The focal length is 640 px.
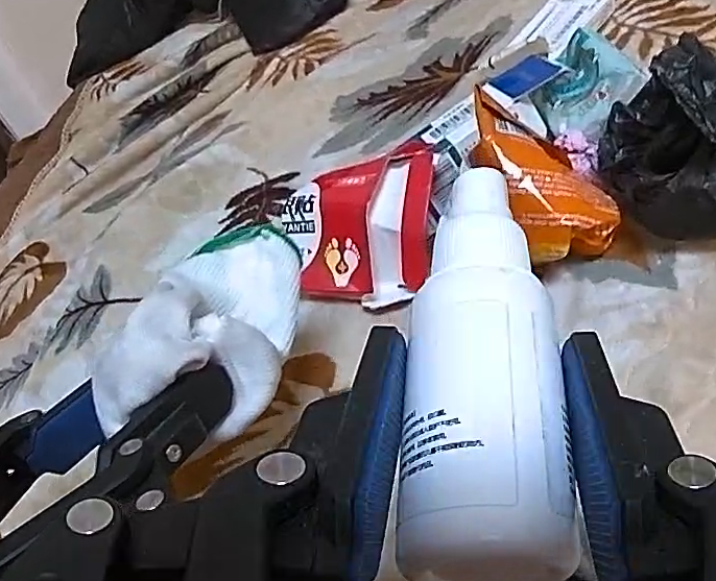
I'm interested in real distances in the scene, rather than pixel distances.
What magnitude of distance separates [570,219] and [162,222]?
12.38 inches

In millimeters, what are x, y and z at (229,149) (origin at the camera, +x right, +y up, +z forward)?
(-104, 108, 495)

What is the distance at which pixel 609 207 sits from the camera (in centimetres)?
25.2

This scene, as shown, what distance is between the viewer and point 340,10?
64.1cm

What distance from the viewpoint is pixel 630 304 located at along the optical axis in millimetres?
242

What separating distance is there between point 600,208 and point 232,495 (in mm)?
212

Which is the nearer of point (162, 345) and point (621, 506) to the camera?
point (621, 506)

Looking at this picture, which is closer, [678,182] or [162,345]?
[162,345]

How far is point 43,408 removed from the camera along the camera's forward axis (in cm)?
38.1

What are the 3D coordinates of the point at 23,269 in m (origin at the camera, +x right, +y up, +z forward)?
(-0.317, 0.007, 0.547)

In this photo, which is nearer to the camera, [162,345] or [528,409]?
[528,409]

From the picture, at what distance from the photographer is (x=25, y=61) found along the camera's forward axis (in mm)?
1143

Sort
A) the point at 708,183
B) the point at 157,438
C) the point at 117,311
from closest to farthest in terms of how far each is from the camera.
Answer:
the point at 157,438 → the point at 708,183 → the point at 117,311

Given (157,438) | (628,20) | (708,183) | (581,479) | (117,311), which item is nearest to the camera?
(581,479)

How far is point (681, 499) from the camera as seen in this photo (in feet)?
0.234

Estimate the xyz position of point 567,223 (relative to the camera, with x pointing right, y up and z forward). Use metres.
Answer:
(0.082, 0.026, 0.243)

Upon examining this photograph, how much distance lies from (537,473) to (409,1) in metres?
0.605

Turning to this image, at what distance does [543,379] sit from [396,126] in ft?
1.147

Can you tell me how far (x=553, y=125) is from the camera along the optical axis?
1.047ft

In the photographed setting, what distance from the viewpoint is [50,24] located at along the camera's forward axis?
107.8 cm

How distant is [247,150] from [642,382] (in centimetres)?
37.1

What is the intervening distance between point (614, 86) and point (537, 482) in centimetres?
25.9

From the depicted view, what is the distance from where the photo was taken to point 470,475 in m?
0.096
